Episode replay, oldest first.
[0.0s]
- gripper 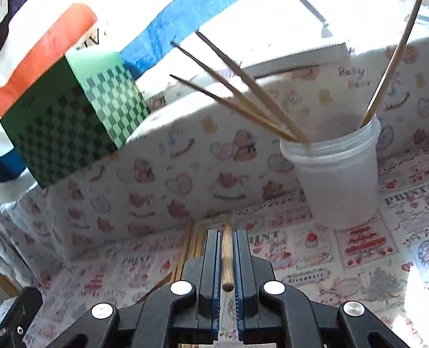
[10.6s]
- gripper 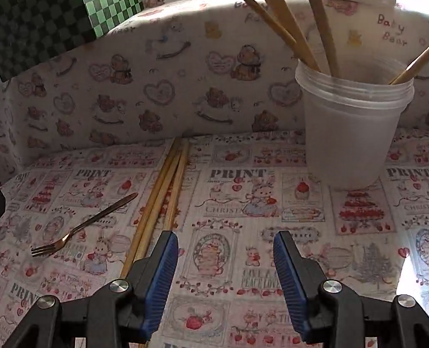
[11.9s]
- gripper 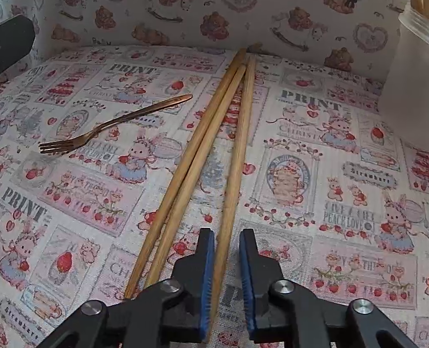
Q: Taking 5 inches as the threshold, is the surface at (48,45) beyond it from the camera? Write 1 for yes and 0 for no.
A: 1
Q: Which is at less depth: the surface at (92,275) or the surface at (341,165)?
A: surface at (92,275)
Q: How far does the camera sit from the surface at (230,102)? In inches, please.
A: 7.6
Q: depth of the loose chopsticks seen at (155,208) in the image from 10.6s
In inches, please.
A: 8.7
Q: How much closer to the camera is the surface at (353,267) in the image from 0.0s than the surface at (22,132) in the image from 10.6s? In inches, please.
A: 5.1
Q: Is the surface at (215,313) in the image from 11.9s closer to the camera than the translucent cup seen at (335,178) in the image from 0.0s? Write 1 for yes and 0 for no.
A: 1
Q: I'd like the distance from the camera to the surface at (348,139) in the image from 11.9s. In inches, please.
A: 6.8
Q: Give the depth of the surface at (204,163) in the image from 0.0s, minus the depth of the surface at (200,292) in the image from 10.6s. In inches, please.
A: 5.7
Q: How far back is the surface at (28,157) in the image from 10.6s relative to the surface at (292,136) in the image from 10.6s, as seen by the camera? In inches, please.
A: 3.2
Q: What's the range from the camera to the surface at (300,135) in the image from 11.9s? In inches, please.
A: 7.0
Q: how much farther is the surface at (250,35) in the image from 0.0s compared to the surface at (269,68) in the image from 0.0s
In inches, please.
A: 2.7
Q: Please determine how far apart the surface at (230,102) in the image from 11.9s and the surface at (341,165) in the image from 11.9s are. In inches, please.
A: 3.7
